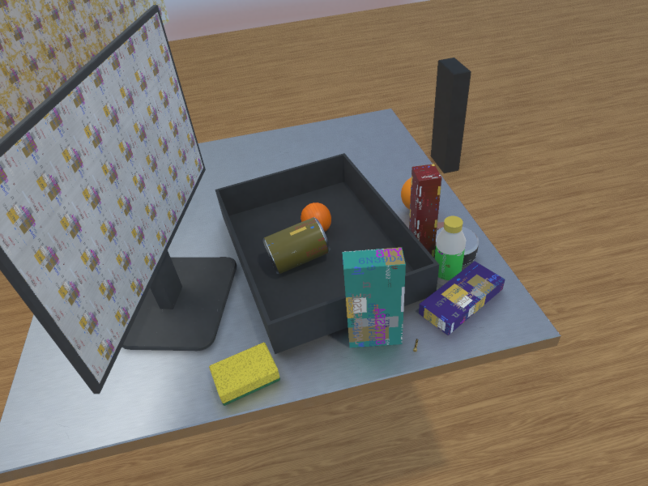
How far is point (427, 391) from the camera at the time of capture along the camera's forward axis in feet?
5.519

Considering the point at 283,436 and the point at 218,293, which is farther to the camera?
the point at 283,436

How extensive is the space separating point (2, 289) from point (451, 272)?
7.386ft

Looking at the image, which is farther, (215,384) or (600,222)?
(600,222)

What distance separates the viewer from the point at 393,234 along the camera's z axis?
3.063 ft

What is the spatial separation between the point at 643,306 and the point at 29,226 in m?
2.104

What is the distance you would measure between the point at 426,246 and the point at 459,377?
1.007 m

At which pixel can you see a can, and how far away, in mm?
(296, 245), 866 mm

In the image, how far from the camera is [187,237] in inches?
40.18

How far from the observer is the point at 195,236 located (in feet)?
3.354

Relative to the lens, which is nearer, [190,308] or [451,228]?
[451,228]

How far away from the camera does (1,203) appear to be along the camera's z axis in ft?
1.493

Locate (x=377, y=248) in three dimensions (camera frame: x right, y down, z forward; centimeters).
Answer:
(10.5, 1.0, 94.3)

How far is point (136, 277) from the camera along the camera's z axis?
2.322 ft

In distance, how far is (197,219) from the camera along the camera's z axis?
1066 millimetres

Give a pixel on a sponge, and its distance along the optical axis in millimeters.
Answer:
[244,373], 722 millimeters

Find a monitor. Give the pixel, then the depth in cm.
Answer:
(110, 210), 64.1 cm

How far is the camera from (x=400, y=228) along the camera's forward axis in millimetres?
889

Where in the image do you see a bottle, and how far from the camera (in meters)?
[449,249], 0.800 meters

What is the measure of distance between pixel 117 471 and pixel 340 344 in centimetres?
119.8

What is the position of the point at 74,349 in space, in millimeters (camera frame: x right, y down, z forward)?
(-294, 126, 564)
